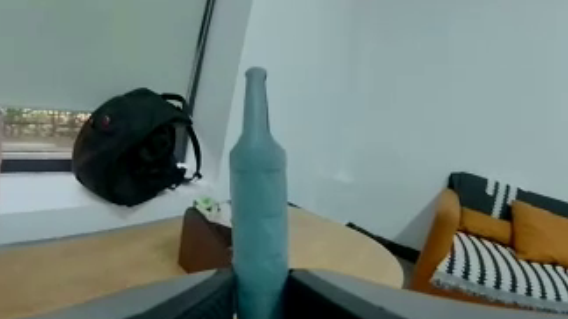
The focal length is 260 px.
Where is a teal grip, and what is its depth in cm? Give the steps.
Position in the image: (258, 160)
Opposite edges: (234, 225), (287, 224)
Size in pixels = sqrt((287 - 234)**2 + (225 - 224)**2) = 53 px
Real size ~ 1.9 cm
Depth = focal length * real size / size in pixels = 260 * 1.9 / 53 = 9.3 cm
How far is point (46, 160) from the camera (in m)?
0.825
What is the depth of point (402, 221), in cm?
155.1
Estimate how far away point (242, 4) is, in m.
1.019
